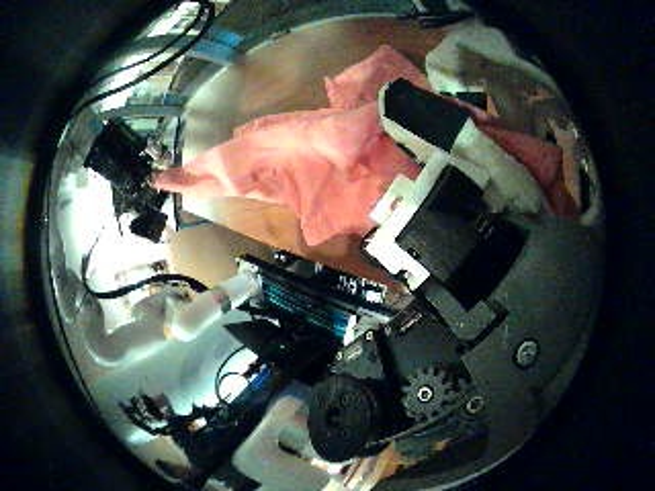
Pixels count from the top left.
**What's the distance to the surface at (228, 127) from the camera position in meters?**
0.350

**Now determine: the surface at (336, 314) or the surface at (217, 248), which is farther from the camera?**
surface at (217, 248)

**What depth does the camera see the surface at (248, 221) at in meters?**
0.396

